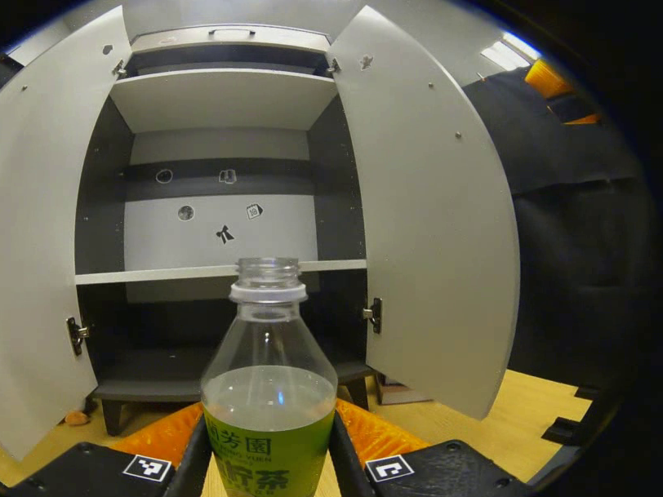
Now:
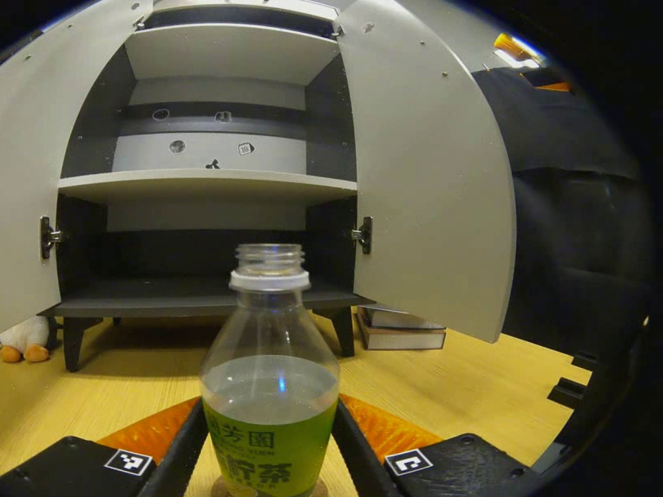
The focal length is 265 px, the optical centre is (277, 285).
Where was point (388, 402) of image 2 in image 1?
hidden
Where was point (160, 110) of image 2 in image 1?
[163, 171]
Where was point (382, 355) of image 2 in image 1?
[396, 410]
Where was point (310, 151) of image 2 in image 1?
[319, 208]
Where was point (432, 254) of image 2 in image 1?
[435, 345]
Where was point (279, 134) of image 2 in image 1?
[286, 191]
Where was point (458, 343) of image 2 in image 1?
hidden
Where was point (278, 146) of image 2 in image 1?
[286, 205]
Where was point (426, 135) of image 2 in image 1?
[435, 220]
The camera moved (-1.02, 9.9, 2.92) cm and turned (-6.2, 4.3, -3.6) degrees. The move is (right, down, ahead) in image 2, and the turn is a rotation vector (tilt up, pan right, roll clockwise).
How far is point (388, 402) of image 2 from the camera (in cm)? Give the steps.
Match in image 1: hidden, so can't triangulate
Depth ≈ 30.2 cm
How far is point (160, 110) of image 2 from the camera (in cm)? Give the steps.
Match in image 1: (163, 171)
Lens distortion: too large to triangulate
Depth ≈ 46.4 cm
